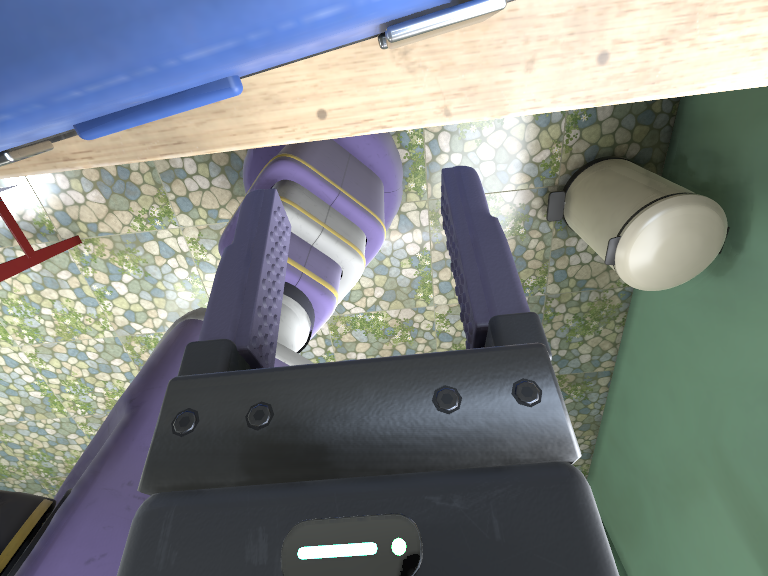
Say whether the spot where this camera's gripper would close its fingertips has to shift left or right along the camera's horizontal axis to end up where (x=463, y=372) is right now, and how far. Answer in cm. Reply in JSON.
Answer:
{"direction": "right", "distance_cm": 2.1}

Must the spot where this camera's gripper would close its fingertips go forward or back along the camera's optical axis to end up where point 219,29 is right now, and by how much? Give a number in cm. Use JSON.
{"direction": "back", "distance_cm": 2.1}

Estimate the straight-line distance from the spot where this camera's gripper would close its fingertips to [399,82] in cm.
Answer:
19.6

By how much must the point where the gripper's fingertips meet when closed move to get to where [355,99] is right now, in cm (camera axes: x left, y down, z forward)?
(1.4, -10.7, 16.2)

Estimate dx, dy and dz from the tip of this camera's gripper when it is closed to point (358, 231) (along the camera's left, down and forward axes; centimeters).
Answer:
(4.0, -7.6, 61.7)

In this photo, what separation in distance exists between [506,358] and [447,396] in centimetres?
1.3

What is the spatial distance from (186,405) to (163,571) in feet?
0.079

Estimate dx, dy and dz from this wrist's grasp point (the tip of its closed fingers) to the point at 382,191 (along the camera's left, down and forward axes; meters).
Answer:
(-0.003, -0.203, 0.838)

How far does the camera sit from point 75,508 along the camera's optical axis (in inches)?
7.99

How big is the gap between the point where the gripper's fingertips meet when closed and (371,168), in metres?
0.924

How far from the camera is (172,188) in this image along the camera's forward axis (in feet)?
4.054

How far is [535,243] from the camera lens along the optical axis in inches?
52.72

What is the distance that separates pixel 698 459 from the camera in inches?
46.70

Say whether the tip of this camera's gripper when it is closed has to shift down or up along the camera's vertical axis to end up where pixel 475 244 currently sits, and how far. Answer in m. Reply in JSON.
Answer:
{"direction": "down", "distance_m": 0.018}

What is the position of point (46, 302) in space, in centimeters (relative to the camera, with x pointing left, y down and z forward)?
(121.4, 5.2, 145.0)

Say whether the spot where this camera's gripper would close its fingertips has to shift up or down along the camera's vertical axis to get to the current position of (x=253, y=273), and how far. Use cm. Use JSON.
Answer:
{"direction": "down", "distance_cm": 2.5}

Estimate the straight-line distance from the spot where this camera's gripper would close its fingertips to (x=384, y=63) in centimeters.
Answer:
19.7

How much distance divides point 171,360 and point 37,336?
1.663 meters

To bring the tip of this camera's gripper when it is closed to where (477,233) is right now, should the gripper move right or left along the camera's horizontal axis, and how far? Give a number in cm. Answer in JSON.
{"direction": "right", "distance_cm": 3.0}

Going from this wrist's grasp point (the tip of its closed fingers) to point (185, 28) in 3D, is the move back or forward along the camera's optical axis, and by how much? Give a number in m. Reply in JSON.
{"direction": "back", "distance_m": 0.022}
